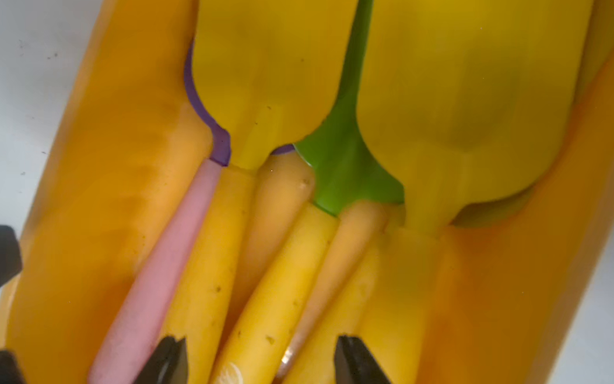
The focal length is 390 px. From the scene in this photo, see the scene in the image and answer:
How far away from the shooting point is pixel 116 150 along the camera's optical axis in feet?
0.496

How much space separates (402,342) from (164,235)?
0.336 feet

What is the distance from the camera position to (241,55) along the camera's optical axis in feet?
0.522

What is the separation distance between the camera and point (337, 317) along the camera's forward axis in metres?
0.164

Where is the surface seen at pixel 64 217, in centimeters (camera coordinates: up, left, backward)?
(-0.9, 9.3, -14.1)

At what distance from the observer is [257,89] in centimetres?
16.2

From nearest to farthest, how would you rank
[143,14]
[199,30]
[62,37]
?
[143,14]
[199,30]
[62,37]

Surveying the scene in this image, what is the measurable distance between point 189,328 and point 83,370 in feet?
0.165

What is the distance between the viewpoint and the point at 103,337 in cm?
16.7

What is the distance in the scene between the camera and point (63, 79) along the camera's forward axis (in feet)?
0.634

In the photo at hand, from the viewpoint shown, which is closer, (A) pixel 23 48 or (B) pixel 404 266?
(B) pixel 404 266

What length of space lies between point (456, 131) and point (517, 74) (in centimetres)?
2.5

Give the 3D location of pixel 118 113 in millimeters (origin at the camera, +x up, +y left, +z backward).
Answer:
(29, 76, -145)

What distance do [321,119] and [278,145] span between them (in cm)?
2.1

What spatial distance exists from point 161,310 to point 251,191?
0.059m

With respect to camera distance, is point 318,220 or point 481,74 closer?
point 481,74

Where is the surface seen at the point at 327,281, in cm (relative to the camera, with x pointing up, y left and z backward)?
(-3.4, -0.7, -17.3)

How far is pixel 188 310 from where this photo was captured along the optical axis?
6.15 inches

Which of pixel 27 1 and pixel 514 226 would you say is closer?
pixel 514 226

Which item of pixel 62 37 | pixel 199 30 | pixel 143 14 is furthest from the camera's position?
pixel 62 37

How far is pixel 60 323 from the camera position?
153 mm

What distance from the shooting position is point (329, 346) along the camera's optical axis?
0.163 m

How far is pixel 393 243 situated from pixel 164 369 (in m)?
0.097
